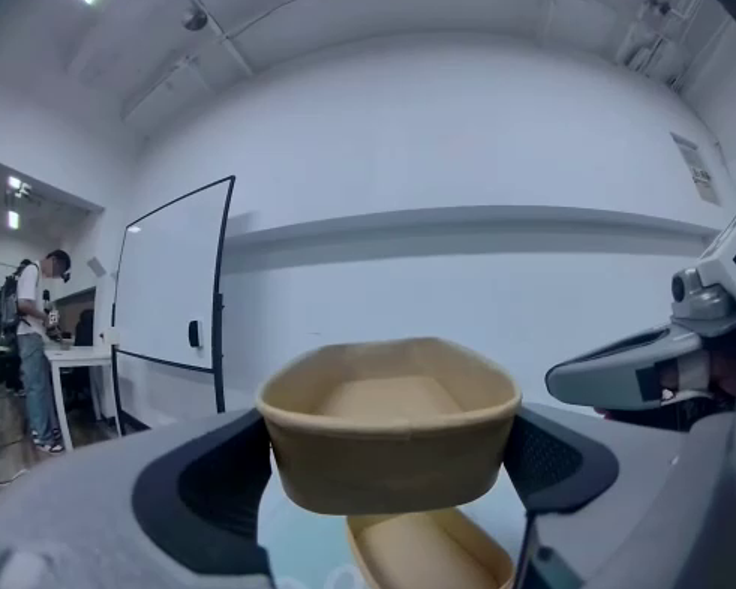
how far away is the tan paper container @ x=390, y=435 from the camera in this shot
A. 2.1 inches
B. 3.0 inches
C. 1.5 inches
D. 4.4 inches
A
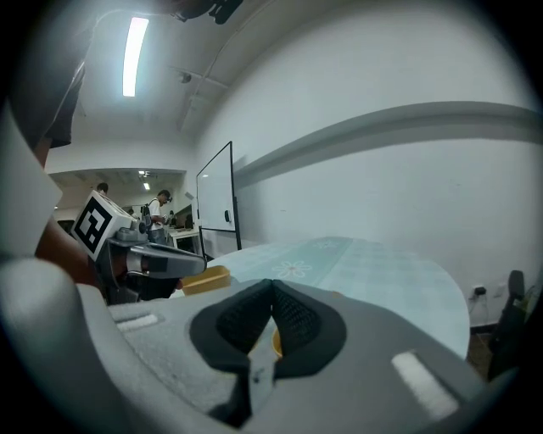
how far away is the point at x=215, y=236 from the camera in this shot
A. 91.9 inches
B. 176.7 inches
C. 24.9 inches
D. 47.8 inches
A
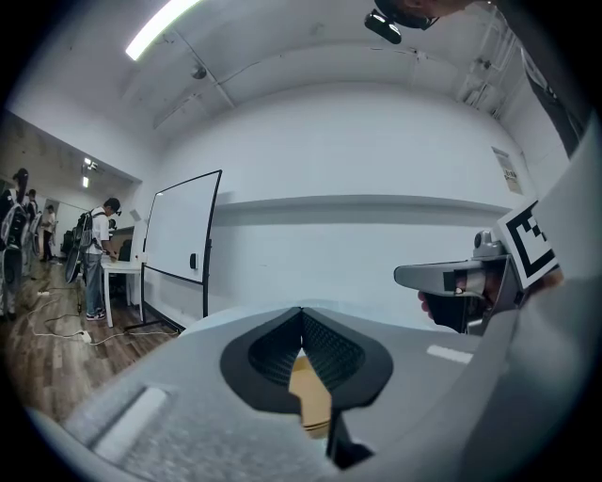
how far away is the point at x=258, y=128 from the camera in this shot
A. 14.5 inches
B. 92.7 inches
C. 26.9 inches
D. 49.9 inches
D
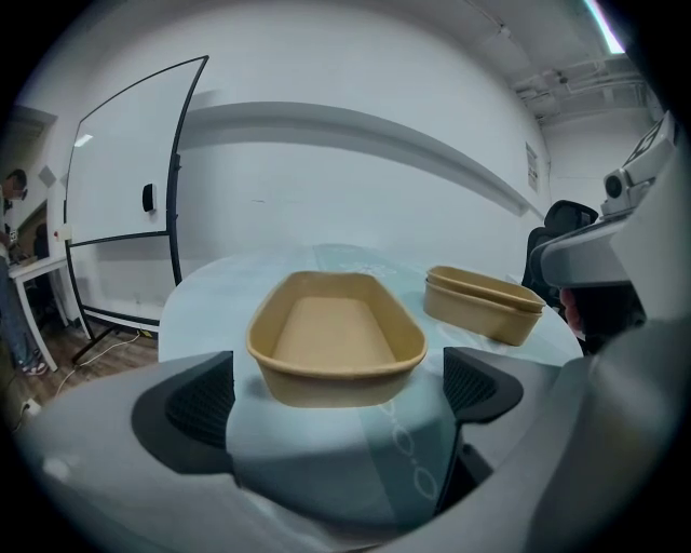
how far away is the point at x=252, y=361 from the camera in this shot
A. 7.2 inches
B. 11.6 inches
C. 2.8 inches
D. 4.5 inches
D
